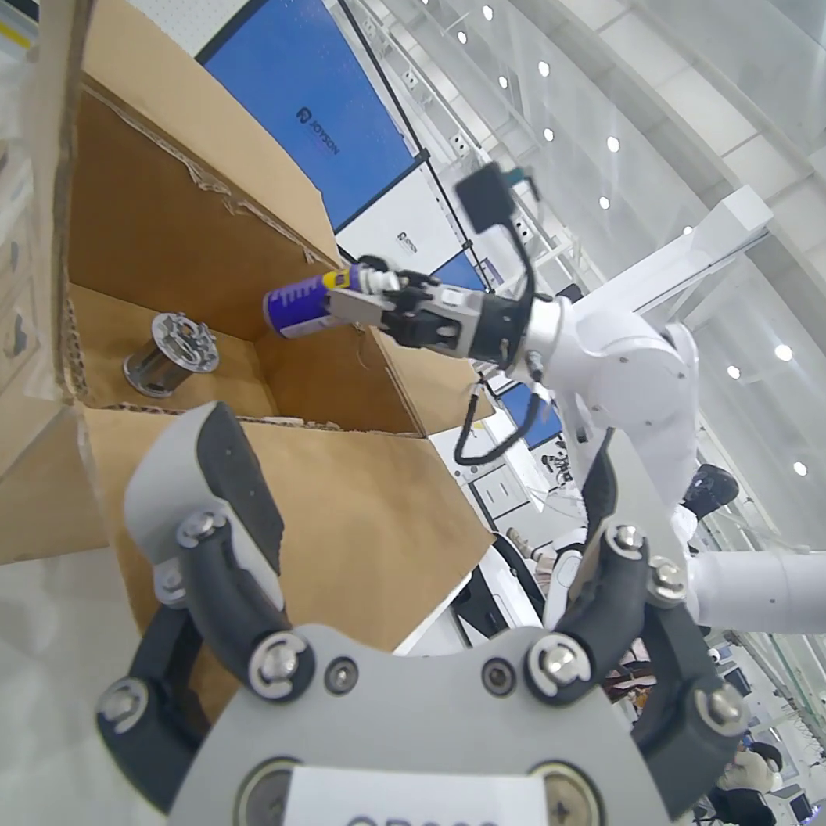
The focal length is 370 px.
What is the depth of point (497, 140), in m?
5.82
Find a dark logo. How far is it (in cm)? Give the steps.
Position in the image: (305, 116)
Endpoints: (299, 109), (336, 155)
Size in pixels = √((336 - 299)² + (155 - 109)²) = 59 px
True size ≈ 35.4 cm
Depth = focal length · true size / size in pixels = 370 · 35.4 / 59 = 222.0 cm
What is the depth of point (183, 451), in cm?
8.4
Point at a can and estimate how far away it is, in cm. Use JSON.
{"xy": [295, 310], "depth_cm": 31.9}
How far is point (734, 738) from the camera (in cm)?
5.4
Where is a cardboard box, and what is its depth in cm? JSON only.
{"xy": [141, 196], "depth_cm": 27.0}
